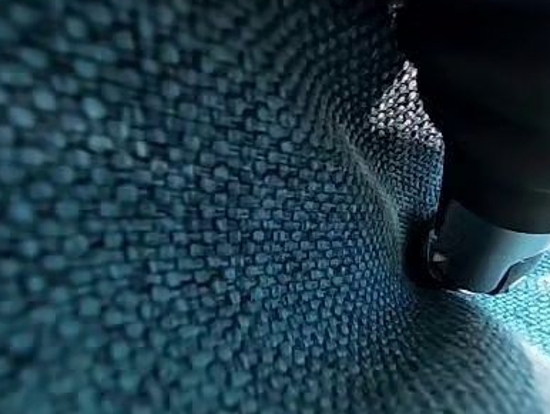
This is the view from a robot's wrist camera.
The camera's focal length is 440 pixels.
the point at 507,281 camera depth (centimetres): 8.8
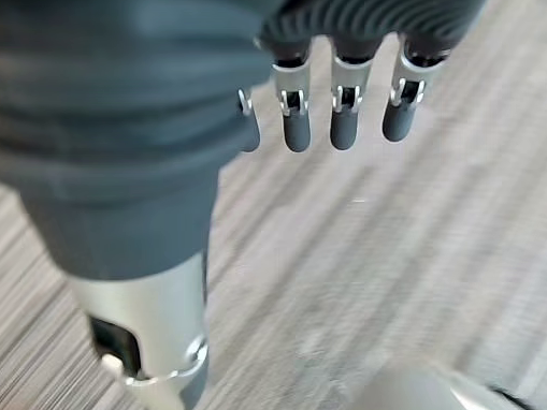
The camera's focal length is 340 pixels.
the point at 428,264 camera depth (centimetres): 55.9
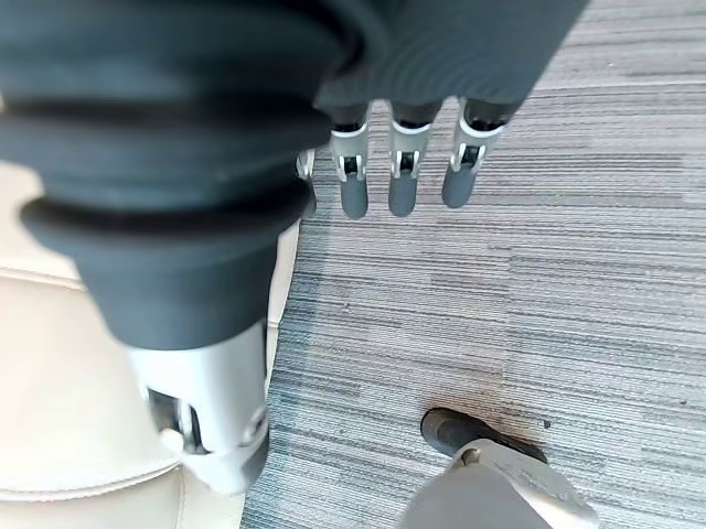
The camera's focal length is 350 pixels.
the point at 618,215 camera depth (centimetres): 54.8
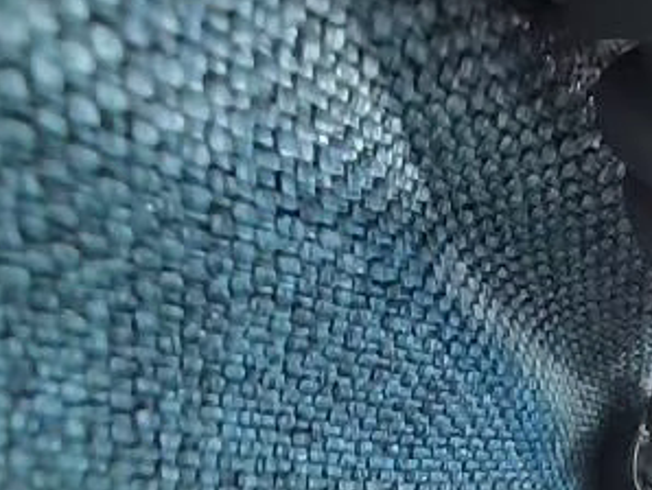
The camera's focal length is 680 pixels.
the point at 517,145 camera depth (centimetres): 7.2
